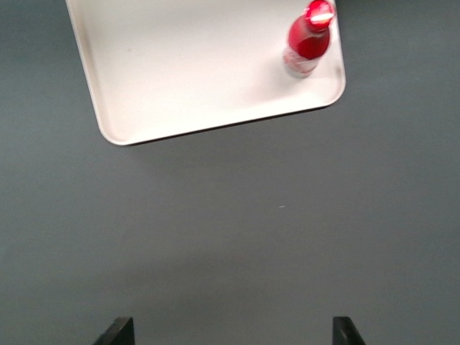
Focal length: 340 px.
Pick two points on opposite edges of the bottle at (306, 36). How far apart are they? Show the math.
True size ≈ 4.7 cm
Opposite edges: (291, 28), (327, 47)
Apparent size = √((327 - 291)² + (47 - 28)²) = 41 px
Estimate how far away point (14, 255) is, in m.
0.565
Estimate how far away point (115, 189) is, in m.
0.543
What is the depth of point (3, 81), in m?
0.513
